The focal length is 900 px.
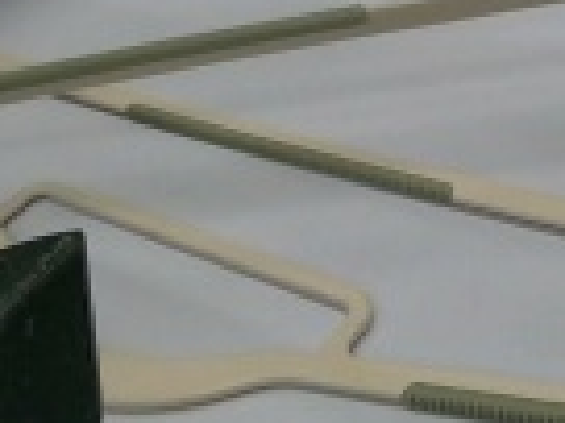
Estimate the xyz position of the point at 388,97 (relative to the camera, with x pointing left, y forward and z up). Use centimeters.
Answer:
(-4.1, 34.2, 4.3)

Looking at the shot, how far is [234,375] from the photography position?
250mm

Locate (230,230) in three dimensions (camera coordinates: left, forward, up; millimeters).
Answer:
(16, 304, -6)

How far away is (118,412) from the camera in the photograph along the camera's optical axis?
25.4cm

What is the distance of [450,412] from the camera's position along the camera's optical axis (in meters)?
0.23

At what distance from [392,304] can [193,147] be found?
0.12m

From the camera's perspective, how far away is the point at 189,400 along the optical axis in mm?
248

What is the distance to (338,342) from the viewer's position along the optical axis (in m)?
0.25

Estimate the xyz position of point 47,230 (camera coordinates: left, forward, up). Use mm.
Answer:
(81, 327, -7)

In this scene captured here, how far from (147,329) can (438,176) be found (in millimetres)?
105

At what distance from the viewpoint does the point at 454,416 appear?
0.737 feet

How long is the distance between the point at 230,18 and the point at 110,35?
58 millimetres

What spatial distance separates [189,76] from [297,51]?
0.154 ft

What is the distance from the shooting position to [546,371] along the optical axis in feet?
0.75

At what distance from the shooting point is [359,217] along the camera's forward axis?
0.962ft

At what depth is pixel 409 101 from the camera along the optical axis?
33.7cm

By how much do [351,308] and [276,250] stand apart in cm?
4.1
